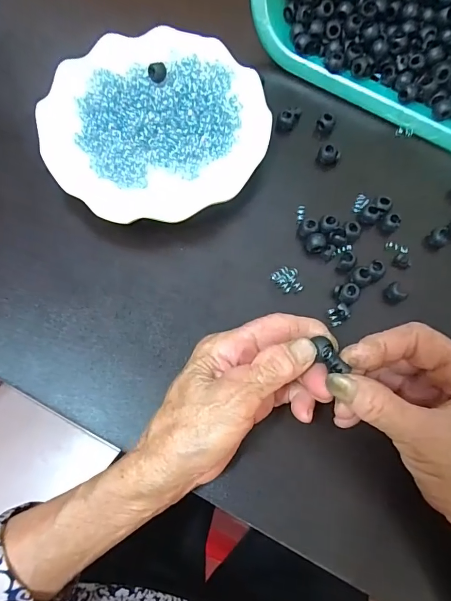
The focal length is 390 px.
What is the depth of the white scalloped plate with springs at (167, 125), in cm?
33.1
